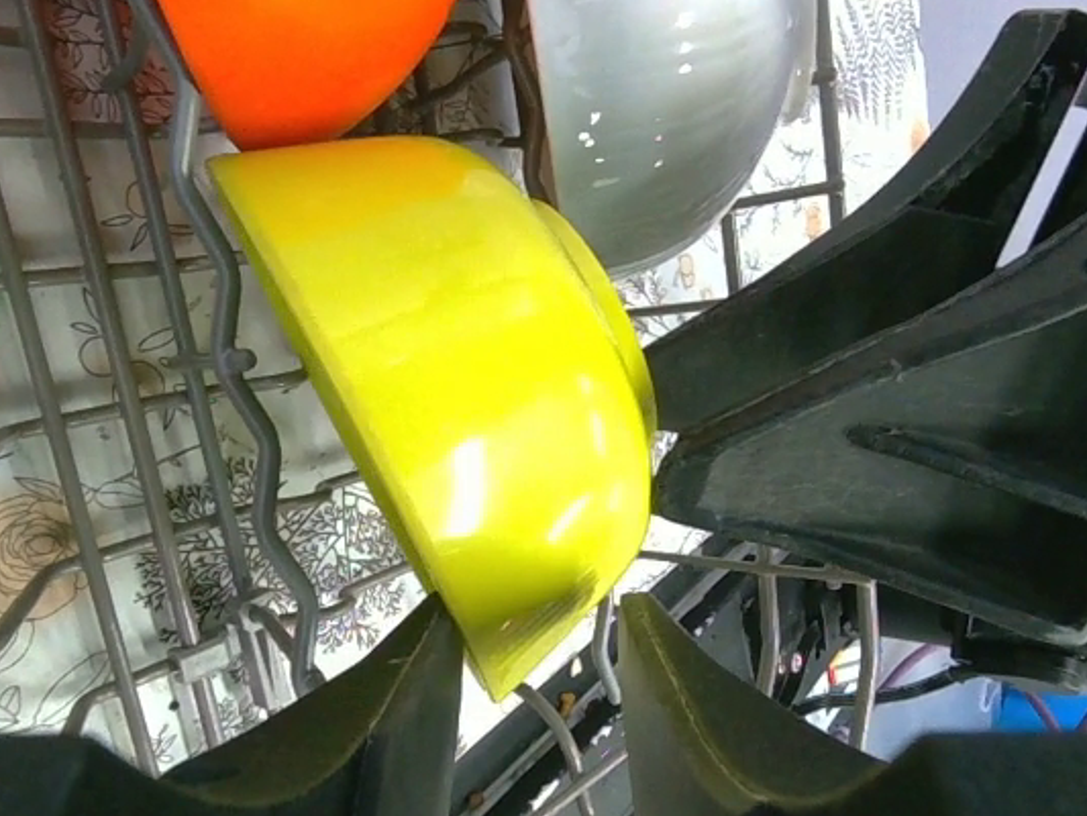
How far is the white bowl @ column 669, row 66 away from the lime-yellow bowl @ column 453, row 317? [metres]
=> About 0.084 m
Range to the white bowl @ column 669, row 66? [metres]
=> About 0.173 m
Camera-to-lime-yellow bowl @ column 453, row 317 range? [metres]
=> About 0.126 m
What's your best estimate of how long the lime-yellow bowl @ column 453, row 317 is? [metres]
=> About 0.084 m
